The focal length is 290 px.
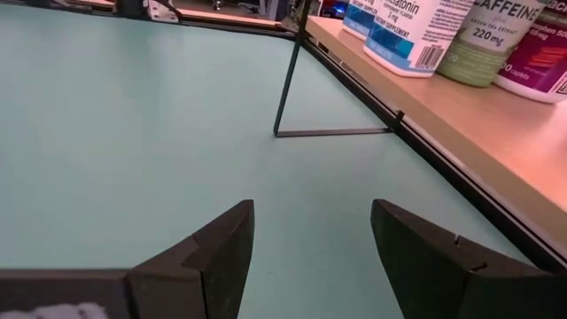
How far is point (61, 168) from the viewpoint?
0.839 ft

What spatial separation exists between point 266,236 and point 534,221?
0.184 meters

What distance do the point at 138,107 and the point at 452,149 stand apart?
340 mm

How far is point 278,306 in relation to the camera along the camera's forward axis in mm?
206

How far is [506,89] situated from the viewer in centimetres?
22.6

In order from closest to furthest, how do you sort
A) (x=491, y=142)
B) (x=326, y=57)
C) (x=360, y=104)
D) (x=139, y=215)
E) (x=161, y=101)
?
(x=491, y=142), (x=139, y=215), (x=161, y=101), (x=360, y=104), (x=326, y=57)

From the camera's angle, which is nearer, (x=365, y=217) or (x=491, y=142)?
(x=491, y=142)

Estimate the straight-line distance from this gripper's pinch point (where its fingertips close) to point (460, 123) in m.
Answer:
0.106

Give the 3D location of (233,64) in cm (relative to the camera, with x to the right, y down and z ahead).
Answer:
(-9.2, -17.3, 51.1)

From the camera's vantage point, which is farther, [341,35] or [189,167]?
[189,167]

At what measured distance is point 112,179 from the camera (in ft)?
0.853

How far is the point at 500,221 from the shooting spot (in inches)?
12.90

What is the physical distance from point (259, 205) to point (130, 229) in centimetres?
11.1

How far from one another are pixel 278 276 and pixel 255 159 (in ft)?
0.467

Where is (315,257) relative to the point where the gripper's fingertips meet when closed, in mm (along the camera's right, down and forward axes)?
(16, 64, 136)

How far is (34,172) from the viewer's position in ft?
0.808

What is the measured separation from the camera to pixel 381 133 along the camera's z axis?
447 millimetres

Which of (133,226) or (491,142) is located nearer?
(491,142)

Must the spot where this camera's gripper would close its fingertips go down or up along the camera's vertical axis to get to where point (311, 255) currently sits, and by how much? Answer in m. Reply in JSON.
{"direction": "down", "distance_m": 0.063}

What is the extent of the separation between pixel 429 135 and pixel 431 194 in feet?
0.745

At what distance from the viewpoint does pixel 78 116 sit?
12.37 inches

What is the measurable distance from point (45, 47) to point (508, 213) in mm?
645

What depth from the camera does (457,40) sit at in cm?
20.0

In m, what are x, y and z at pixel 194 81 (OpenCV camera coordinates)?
(-0.136, -0.119, 0.429)

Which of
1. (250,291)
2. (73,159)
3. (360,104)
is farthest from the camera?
(360,104)

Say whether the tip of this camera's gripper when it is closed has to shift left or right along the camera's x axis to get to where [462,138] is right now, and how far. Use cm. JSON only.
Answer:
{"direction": "right", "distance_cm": 8.0}

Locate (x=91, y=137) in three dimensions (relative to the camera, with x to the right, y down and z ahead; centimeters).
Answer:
(-20.0, -2.4, 29.4)
